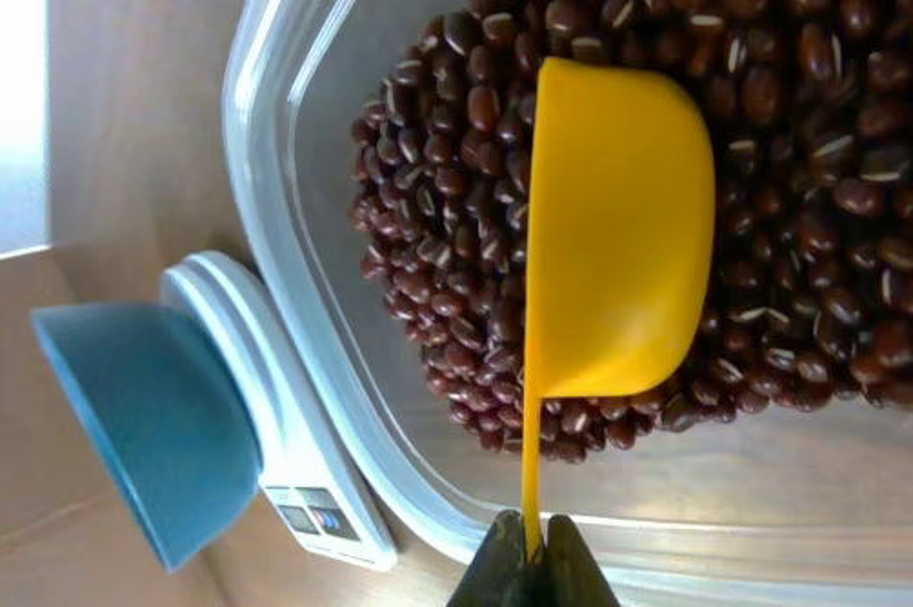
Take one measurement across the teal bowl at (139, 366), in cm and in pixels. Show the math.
Physical span: about 14.1 cm
Edges: (103, 305), (228, 526)
Span in pixels = sqrt((228 - 103)^2 + (526 - 305)^2) = 254 px
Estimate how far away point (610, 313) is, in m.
0.088
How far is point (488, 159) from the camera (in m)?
0.106
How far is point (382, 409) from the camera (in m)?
0.146
